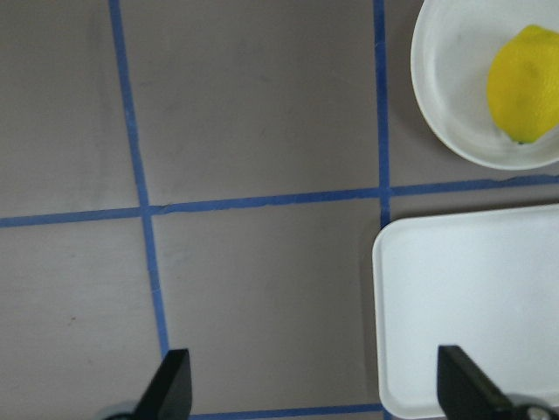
- Checking: how far is the spot at [243, 30] from my camera right now? Measure in inches. Roughly is fine. Leave out the unit.
= 14
- Check whether the distance from the camera to the spot at [142, 285] exceeds 7 in. (Y/N)
= Y
- For the spot at [376, 129] and the spot at [272, 364], whose distance to the camera is larger?
= spot at [272, 364]
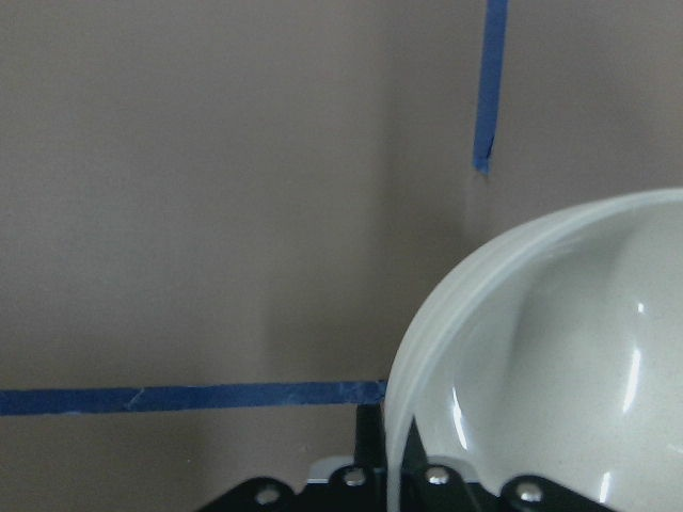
- Checking: how far is the spot at [271, 340] from my camera right now? Measure in inches. Roughly is fine. Leave out the unit.
= 9
- Check whether the distance from the camera to the spot at [487, 340] exceeds 4 in. (Y/N)
= Y
